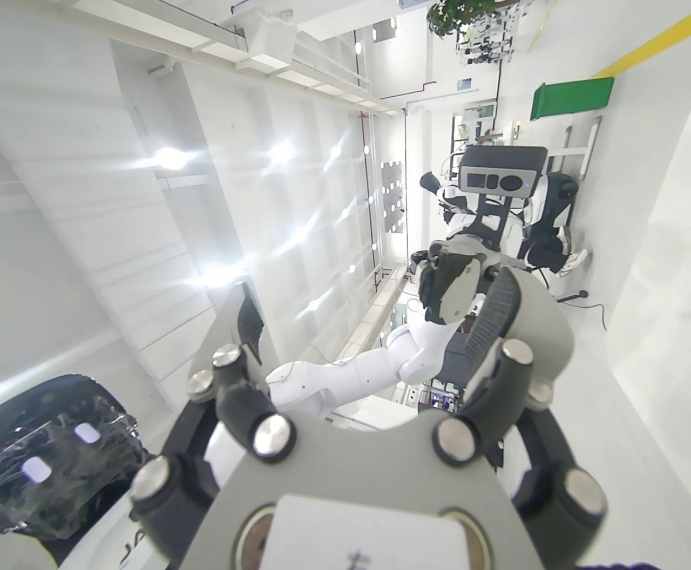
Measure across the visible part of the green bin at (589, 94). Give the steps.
Physical size ≈ 22.5 cm
Edge pixels: (568, 82), (574, 112)
Size in pixels = √((574 - 568)² + (112 - 82)²) = 31 px
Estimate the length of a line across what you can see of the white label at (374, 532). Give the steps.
Physical size ≈ 3.6 cm
Edge pixels: (270, 532), (464, 532)
Size in pixels = 464 - 270 = 194 px
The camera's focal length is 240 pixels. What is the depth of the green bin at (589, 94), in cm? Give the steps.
Depth = focal length × physical size / size in pixels = 240 × 22.5 / 31 = 174.2 cm
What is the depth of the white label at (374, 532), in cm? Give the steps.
Depth = focal length × physical size / size in pixels = 240 × 3.6 / 194 = 4.5 cm
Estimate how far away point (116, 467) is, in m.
0.372
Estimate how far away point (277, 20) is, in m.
4.474
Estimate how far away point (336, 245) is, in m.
7.628
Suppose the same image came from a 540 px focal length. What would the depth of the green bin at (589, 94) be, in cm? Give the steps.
Depth = focal length × physical size / size in pixels = 540 × 22.5 / 31 = 391.9 cm
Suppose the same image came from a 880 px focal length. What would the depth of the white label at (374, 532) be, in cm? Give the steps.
Depth = focal length × physical size / size in pixels = 880 × 3.6 / 194 = 16.3 cm
